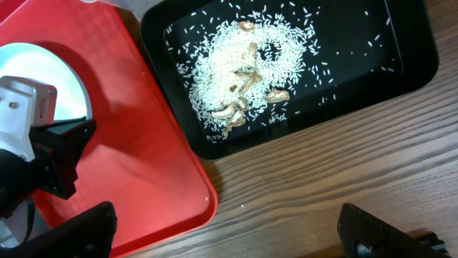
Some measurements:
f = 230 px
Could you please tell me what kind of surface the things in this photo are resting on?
They are resting on a brown surface with a wood grain.

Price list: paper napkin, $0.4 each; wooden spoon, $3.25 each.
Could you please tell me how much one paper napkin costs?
$0.4

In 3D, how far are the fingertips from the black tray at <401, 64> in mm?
From the end effector fingertips to the black tray at <401, 64> it is 277 millimetres.

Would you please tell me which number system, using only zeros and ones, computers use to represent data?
Binary

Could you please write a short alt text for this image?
A black tray of white grains and tan pieces sits beside a red tray holding a round white dish, with parts of a robot in view.

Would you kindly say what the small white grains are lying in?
In the black tray

